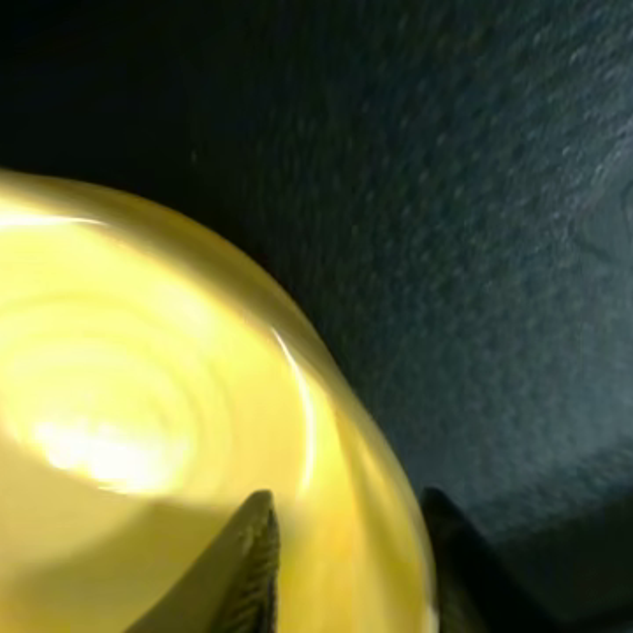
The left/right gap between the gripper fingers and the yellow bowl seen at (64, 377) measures 5.3 cm to the left.
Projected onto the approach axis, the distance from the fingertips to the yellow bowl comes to 2.0 cm.
